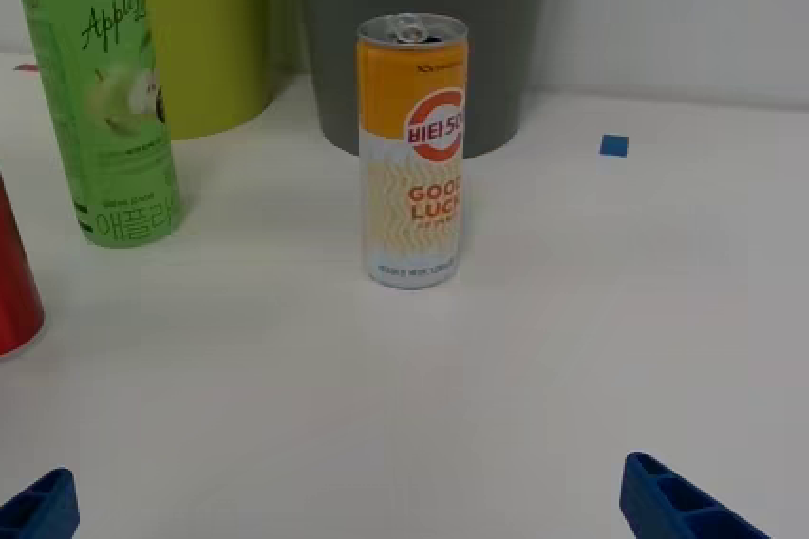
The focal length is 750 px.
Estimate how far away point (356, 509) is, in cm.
28.3
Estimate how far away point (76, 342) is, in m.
0.374
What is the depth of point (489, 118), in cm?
53.3
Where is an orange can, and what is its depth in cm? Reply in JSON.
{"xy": [411, 82], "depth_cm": 33.8}
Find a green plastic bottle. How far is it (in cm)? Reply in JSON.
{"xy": [86, 10], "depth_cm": 37.4}
